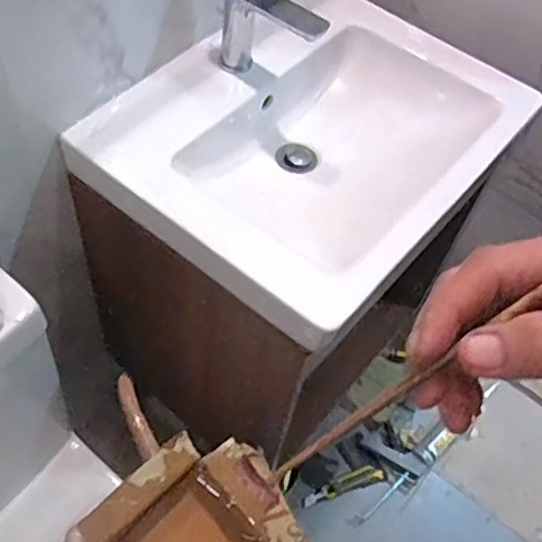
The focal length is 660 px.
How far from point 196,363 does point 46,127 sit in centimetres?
44.8

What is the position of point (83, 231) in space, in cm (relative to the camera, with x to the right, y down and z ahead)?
(-28.8, -6.1, 99.6)

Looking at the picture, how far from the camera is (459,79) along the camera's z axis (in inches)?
39.18

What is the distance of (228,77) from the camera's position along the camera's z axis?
0.95 meters

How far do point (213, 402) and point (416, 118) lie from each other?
0.56 metres

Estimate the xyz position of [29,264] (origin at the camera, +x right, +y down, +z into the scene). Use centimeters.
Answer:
(-36.1, -1.0, 96.9)

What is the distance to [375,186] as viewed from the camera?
0.97 meters

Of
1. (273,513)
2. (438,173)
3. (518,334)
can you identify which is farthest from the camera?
(438,173)

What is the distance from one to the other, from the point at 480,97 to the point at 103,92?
54.7cm

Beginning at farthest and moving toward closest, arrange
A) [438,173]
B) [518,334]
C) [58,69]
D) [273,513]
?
[438,173], [58,69], [273,513], [518,334]

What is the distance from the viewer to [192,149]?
2.867 feet

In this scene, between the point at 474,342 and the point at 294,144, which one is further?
the point at 294,144

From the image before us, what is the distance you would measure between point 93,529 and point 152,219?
22.80 inches

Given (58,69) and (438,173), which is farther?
(438,173)

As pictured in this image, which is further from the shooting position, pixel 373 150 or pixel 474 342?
pixel 373 150

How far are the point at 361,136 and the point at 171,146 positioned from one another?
0.31 m

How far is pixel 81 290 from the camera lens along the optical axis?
3.467 feet

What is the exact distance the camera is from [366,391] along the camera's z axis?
1662 mm

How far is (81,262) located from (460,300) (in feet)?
2.85

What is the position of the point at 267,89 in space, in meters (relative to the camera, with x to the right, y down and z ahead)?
(-0.005, -0.271, 0.973)

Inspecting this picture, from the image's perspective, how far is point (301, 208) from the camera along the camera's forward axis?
940mm

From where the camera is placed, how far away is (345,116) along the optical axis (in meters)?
1.00

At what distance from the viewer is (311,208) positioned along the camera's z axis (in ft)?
3.10
